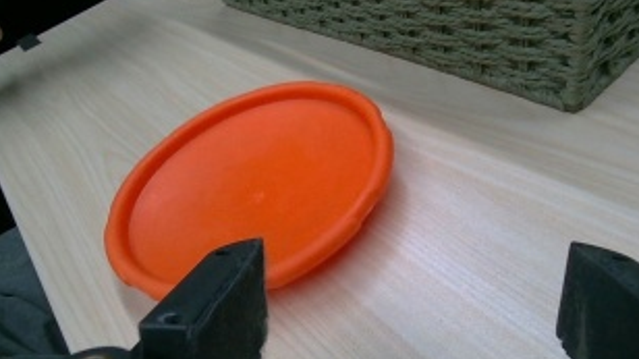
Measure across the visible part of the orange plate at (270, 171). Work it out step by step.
True span ~ 14.2 cm
Opposite edges: (113, 263), (386, 126)
Span in the image = sqrt((386 - 113)**2 + (263 - 126)**2) = 305 px
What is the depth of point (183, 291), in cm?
7.5
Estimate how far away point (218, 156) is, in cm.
25.8
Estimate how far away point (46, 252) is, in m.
0.26
